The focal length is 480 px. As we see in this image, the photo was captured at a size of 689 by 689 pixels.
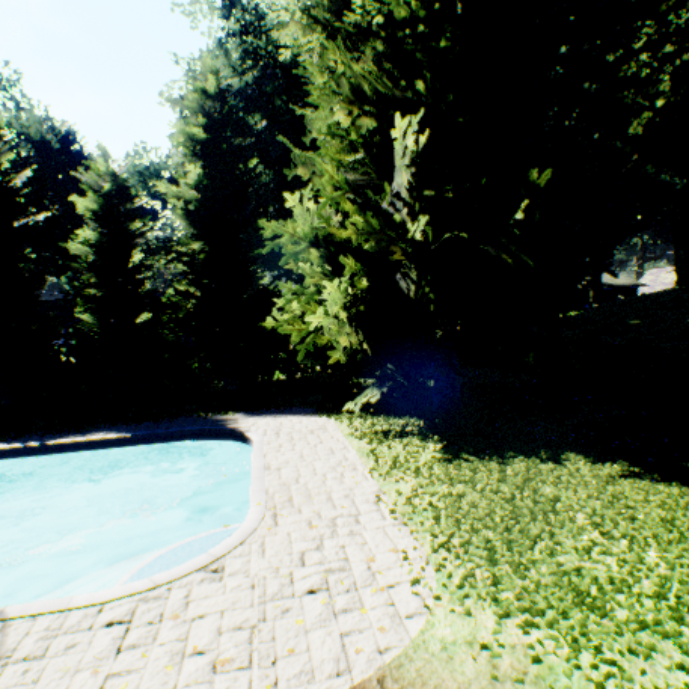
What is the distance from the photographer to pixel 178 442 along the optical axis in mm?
16450

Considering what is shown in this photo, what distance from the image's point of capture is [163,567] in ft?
25.3

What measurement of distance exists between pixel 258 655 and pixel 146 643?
1.39 metres

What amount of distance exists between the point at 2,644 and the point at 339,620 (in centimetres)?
403

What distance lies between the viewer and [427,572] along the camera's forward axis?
6.97 metres

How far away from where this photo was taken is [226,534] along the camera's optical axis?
8.73 metres

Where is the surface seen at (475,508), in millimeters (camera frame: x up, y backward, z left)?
(-2909, -8849, -2351)

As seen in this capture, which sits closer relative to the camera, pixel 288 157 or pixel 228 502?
pixel 228 502

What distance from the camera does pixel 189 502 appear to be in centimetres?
1555

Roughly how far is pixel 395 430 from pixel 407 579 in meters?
7.81

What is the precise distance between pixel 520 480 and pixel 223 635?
21.4ft

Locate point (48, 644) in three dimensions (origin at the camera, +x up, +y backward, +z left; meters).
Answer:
(-3.52, -5.94, 3.48)

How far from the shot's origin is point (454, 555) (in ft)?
23.8

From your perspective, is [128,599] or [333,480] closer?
[128,599]

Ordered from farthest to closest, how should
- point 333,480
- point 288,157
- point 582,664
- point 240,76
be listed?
point 288,157, point 240,76, point 333,480, point 582,664

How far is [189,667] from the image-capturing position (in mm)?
5424

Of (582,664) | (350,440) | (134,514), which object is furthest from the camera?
(134,514)

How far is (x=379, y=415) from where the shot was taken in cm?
1682

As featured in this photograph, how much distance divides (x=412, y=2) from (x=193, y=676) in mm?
15269

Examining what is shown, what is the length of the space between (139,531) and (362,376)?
1501 cm

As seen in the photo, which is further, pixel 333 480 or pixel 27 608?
pixel 333 480

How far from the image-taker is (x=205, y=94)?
23.5 m

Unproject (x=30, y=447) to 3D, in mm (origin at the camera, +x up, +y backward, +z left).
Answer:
(-3222, -15637, 10003)
